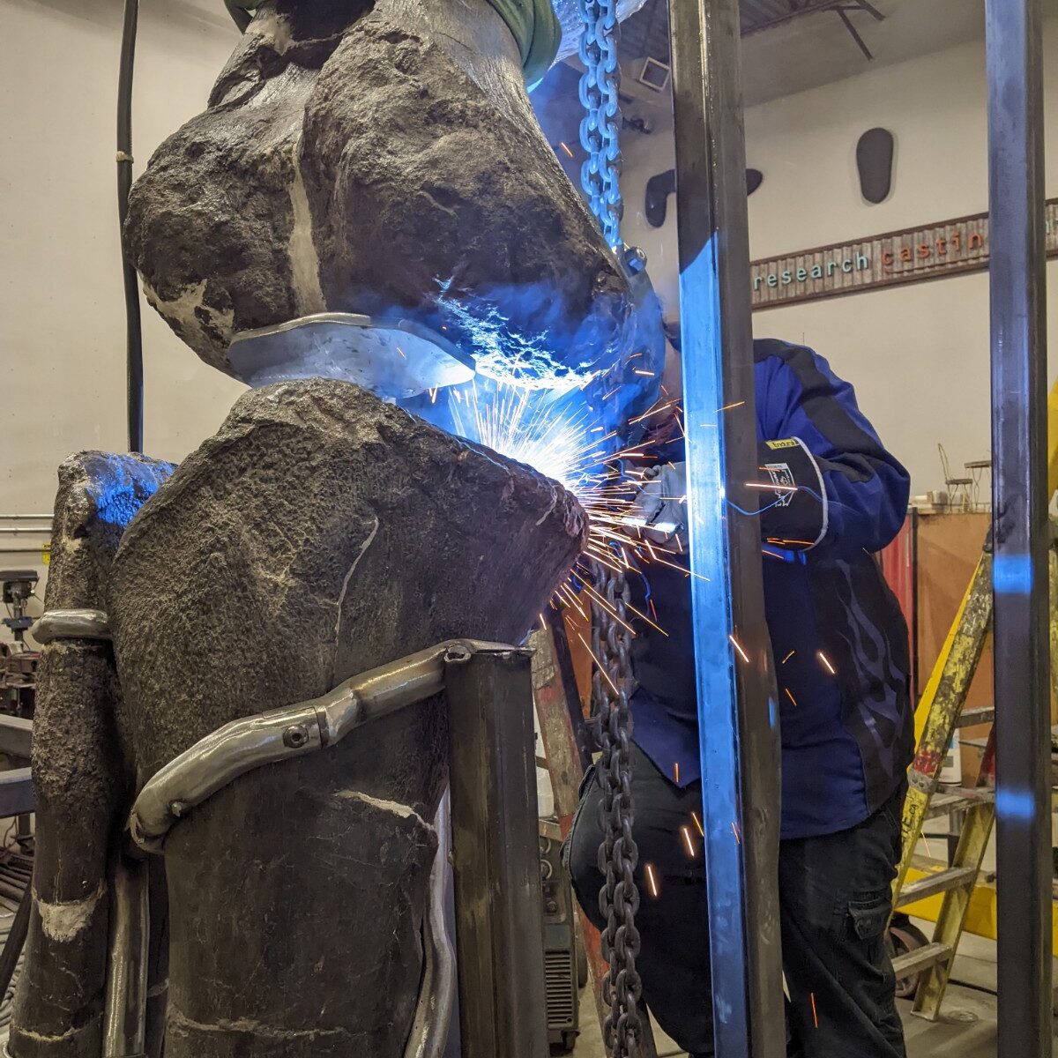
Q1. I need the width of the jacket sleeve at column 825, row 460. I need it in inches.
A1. 7.5 inches

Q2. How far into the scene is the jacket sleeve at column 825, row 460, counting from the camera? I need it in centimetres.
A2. 233.1 centimetres

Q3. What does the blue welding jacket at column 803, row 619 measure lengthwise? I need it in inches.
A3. 30.4 inches

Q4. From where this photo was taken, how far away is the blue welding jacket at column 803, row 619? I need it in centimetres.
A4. 237.8 centimetres

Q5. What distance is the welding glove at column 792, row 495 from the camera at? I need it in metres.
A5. 2.204 metres

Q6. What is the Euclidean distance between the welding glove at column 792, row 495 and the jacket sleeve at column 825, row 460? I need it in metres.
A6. 0.159 metres

